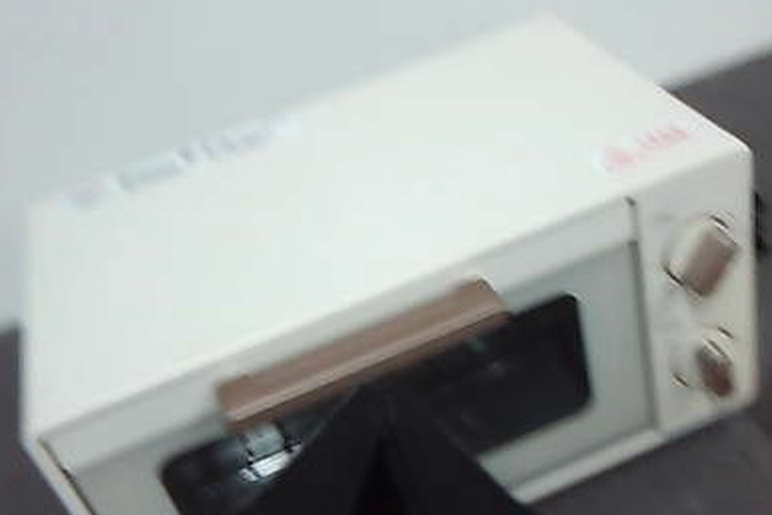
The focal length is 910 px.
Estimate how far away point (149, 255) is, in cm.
48.3
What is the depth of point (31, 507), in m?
0.640
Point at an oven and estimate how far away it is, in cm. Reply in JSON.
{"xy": [325, 207], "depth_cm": 47.7}
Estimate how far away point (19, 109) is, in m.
0.736
